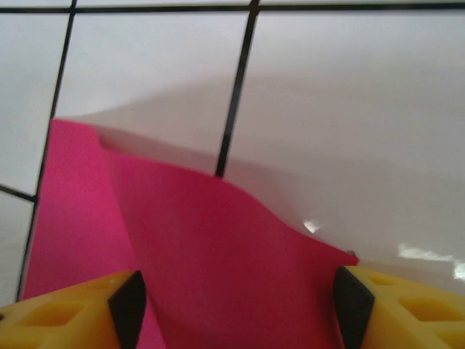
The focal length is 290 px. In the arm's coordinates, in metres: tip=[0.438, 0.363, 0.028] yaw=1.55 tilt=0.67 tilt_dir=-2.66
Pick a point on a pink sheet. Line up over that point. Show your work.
Pink sheet: pixel (236, 280)
Spot straight below the gripper: (250, 275)
Gap right in the picture ≈ -0.006 m
Gap up in the picture ≈ -0.002 m
Picture right, in the arm's axes = (cos(yaw), sin(yaw)) = (cos(1.55), sin(1.55)) = (0.021, 1.000)
Picture up, in the arm's axes = (-sin(yaw), cos(yaw)) = (-1.000, 0.021)
Move = gap right × picture right + gap up × picture up = -0.006 × (0.021, 1.000) + (-0.002) × (-1.000, 0.021) = (0.002, -0.006) m
Target = tip + move = (0.438, 0.363) + (0.002, -0.006) = (0.440, 0.357) m
Distance to move = √(0.002² + (-0.006)²) = 0.006 m
Already lined up (within 0.02 m)? 0.006 < 0.02, so yes
